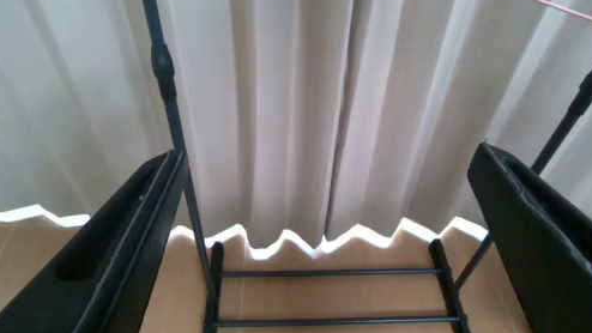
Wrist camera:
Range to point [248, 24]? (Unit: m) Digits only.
0.814
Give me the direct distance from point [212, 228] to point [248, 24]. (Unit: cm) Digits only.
74.9
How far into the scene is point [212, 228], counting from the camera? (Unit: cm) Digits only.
133.8
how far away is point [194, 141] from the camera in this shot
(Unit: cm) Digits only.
103.7
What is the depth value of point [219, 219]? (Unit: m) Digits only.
1.307
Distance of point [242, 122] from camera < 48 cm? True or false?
false
